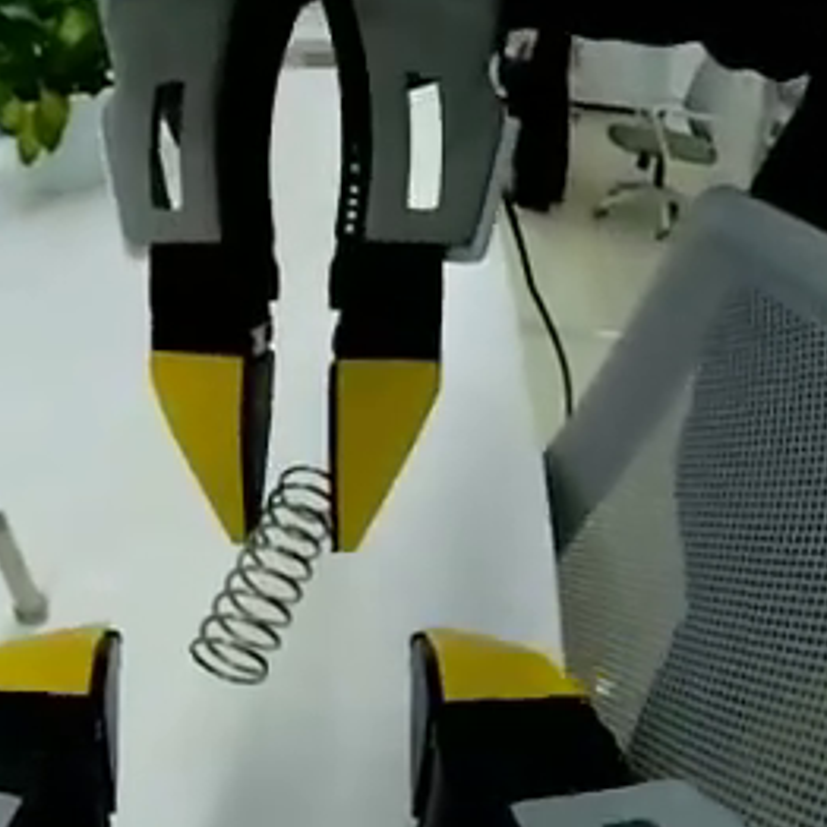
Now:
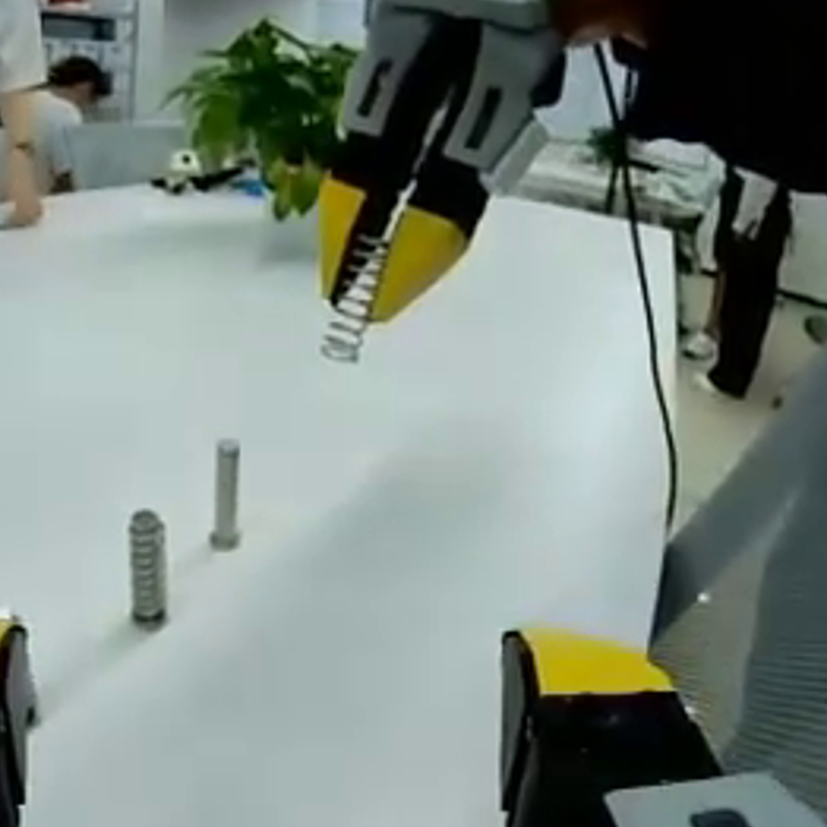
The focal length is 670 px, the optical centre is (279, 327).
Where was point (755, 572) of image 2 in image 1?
[668, 479]
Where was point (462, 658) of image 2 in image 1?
[355, 680]
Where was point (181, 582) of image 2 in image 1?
hidden
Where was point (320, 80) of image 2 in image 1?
[42, 3]
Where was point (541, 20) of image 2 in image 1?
moved
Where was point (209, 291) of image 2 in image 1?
out of view
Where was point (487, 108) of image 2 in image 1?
moved
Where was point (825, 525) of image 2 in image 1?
[745, 421]
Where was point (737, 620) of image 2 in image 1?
[659, 540]
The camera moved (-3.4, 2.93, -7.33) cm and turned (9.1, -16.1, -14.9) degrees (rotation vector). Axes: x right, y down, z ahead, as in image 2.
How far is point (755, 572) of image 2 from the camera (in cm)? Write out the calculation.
Match in image 1: (668, 479)
Lens distortion: too large to triangulate
Depth by eye ≈ 25.7 cm
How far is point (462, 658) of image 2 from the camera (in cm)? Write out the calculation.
Match in image 1: (355, 680)
Lens distortion: too large to triangulate
Depth by eye ≈ 26.2 cm
